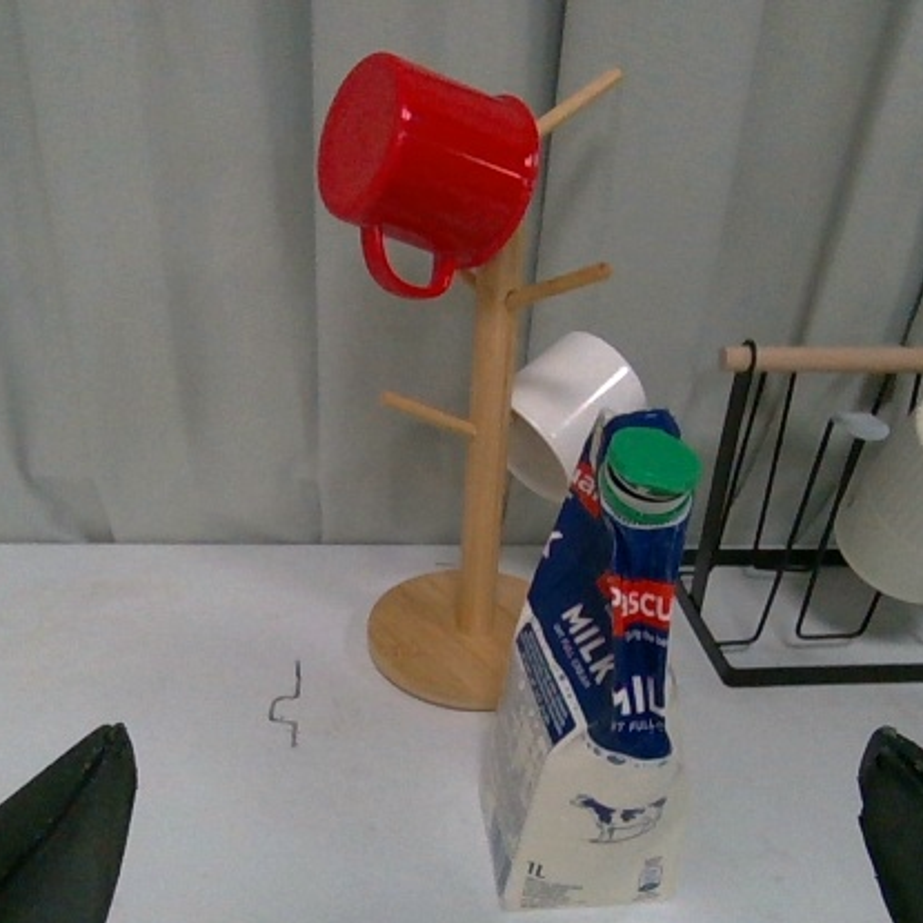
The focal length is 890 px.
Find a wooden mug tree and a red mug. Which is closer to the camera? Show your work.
Wooden mug tree: at (441, 628), depth ~ 52.6 cm
Red mug: at (428, 161), depth ~ 34.6 cm
Compare the depths: 34.6 < 52.6
Answer: red mug
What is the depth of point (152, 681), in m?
0.504
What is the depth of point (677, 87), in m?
0.437
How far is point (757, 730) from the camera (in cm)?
47.7
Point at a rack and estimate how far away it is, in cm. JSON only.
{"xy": [748, 599], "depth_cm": 57.9}
